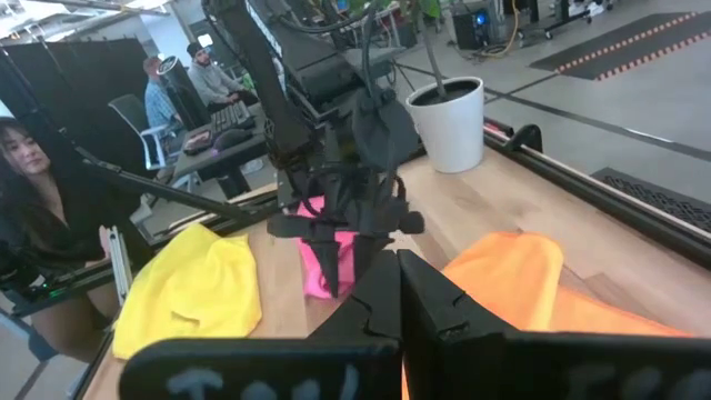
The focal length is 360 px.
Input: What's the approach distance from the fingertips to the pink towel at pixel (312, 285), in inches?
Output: 13
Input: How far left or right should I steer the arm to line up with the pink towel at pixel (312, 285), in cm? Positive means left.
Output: 7
